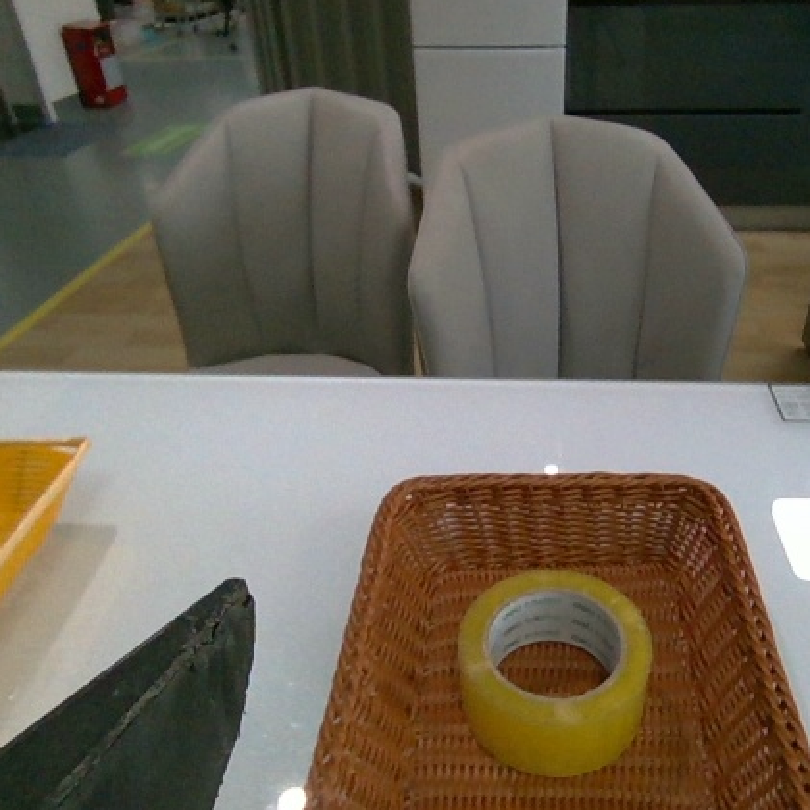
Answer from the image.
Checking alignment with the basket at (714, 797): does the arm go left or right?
right
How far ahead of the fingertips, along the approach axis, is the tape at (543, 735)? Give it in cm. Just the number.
19.3
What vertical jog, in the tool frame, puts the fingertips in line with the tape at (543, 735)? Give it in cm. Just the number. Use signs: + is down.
27.1
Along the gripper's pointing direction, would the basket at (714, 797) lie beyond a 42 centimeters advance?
no
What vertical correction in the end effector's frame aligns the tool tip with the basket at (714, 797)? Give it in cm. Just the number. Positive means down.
31.3
